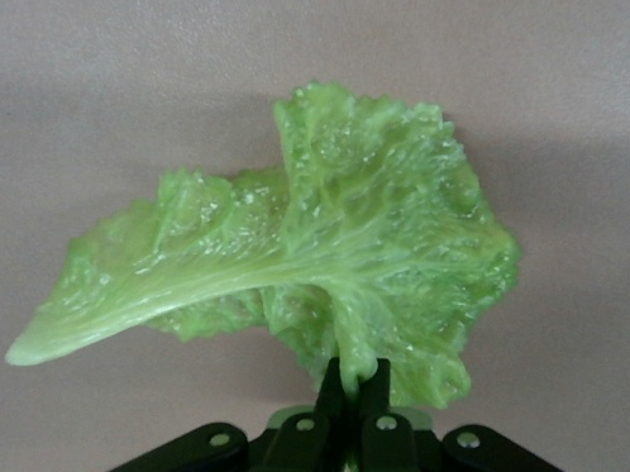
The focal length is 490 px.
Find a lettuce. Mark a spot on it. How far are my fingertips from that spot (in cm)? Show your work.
Where the fingertips would meet: pixel (357, 406), depth ≈ 16.4 cm
Lettuce: pixel (366, 247), depth ≈ 14.1 cm
Forward = object depth - fingertip depth = 14.1 - 16.4 = -2.3 cm
Right of the fingertips ≈ 0.4 cm
Down from the fingertips ≈ -5.5 cm
Total distance = sqrt(forward^2 + right^2 + down^2) = sqrt((-2.3)^2 + 0.4^2 + (-5.5)^2) = 6.0 cm
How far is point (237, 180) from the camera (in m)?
0.161
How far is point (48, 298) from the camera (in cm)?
14.1
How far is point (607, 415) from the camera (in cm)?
20.7
